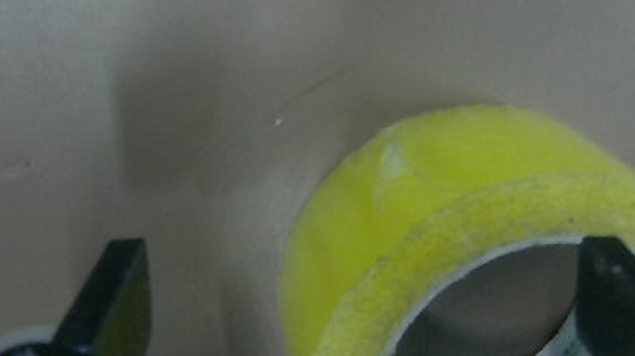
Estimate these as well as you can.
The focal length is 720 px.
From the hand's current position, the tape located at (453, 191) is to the right.
